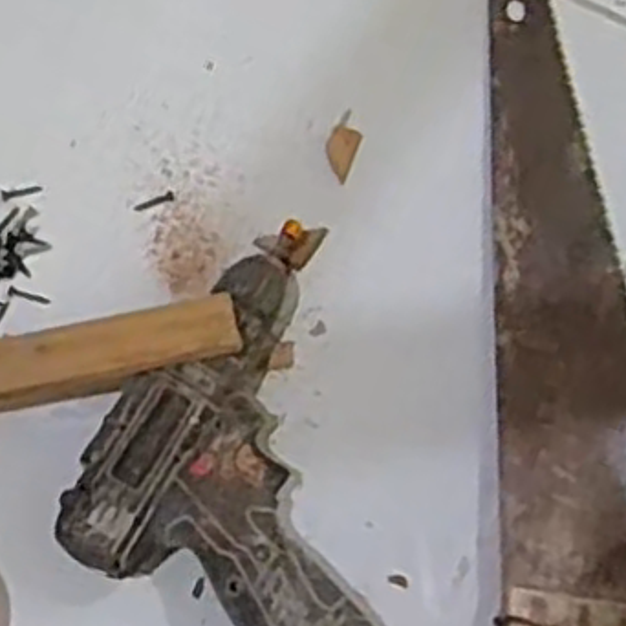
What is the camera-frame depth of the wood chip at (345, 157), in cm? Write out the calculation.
Edges: (357, 129), (337, 181)
Physical size parallel to the image plane ≈ 3.3 cm
Size in pixels = sqrt((357 - 337)^2 + (181 - 129)^2) = 56 px
Focal length ≈ 1170 px
Distance from the camera = focal length * physical size / size in pixels = 1170 * 3.3 / 56 = 68.9 cm
